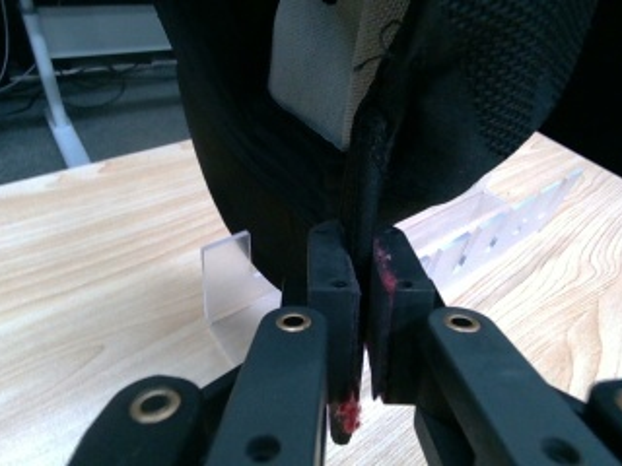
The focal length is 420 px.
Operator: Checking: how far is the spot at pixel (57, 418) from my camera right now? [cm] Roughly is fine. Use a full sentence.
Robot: The depth of the spot at pixel (57, 418) is 21 centimeters.
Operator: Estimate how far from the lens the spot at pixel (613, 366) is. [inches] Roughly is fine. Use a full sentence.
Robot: The range from the camera to the spot at pixel (613, 366) is 11 inches.
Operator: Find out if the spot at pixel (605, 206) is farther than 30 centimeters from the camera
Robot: yes
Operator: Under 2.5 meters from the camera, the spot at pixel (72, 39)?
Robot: yes
